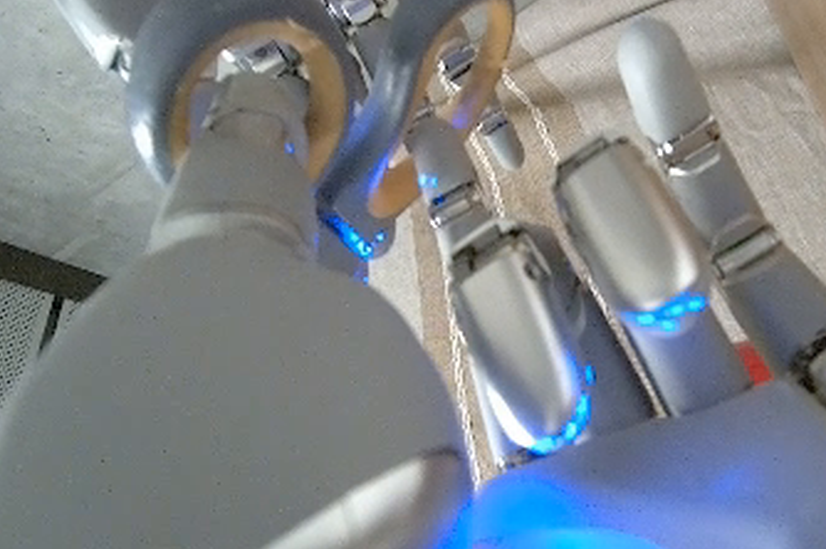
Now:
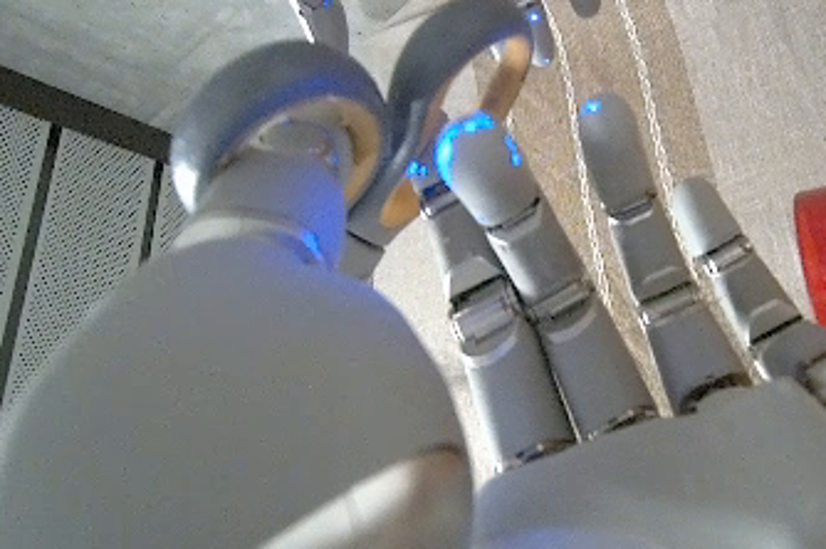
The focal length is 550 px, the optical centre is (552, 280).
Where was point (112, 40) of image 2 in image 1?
[19, 174]
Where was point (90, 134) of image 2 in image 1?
out of view
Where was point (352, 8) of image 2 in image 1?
hidden
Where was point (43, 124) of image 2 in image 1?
out of view
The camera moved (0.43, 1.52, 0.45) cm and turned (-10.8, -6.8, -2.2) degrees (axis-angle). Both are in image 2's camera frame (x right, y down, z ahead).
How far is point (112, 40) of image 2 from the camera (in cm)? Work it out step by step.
Match in image 1: (19, 174)
Lens distortion: small, but non-square pixels can throw off triangulation
Estimated depth ≈ 110.6 cm
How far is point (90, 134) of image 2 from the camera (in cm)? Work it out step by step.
Match in image 1: out of view, so can't triangulate
Estimated depth ≈ 124.0 cm
